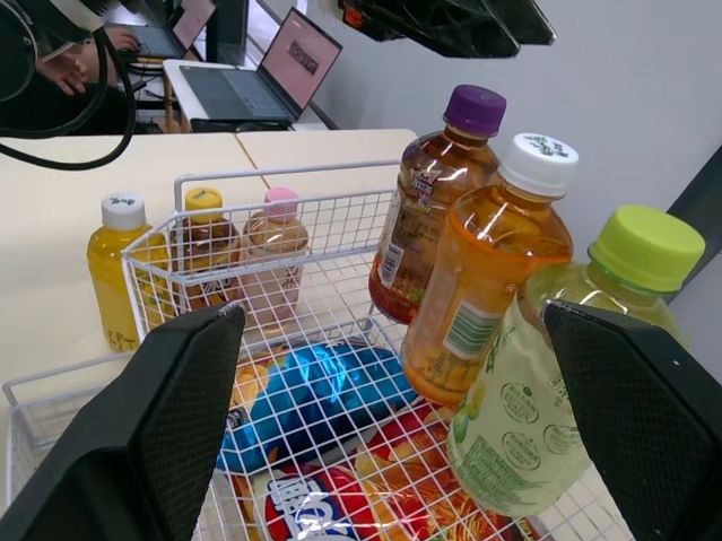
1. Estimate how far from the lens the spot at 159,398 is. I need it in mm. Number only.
62
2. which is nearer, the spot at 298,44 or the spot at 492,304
spot at 492,304
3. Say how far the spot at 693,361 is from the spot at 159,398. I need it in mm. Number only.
80
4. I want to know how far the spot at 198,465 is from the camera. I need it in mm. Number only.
74
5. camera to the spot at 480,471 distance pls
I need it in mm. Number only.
201
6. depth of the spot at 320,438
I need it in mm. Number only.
301
